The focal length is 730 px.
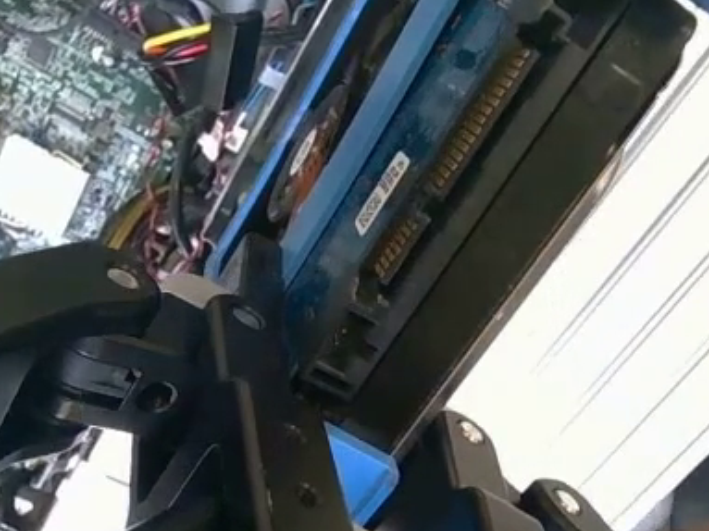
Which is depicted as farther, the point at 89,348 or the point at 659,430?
the point at 659,430

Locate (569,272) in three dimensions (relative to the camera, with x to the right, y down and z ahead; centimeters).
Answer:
(12.4, 0.5, 43.7)

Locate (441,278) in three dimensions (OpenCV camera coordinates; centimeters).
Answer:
(1.3, 0.2, 10.8)

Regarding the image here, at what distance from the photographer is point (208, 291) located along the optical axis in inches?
4.82

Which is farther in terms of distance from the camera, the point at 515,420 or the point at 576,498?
the point at 515,420

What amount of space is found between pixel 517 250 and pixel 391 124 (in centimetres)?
3.6

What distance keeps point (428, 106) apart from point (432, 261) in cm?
2.8

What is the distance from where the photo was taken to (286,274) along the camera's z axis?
13.6 centimetres

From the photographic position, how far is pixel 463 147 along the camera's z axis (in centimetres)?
10.7

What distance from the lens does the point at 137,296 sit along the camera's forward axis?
0.329ft

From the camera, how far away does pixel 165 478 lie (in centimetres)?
9.6

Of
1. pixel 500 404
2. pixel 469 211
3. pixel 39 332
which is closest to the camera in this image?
pixel 39 332

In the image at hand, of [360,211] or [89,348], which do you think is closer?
[89,348]

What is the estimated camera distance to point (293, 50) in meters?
0.269

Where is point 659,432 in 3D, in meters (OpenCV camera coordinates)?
(0.198, 0.109, 0.482)

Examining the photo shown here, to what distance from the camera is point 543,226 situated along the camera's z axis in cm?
10.6

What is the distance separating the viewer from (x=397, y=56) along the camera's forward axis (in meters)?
0.137

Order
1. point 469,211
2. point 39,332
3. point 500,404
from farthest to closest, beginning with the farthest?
point 500,404
point 469,211
point 39,332

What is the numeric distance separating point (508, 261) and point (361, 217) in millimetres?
27

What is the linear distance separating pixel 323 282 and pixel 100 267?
0.121ft

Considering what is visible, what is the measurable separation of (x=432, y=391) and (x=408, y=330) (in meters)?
0.010

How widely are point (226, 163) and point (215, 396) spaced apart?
0.788ft

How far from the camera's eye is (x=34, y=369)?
3.68 inches
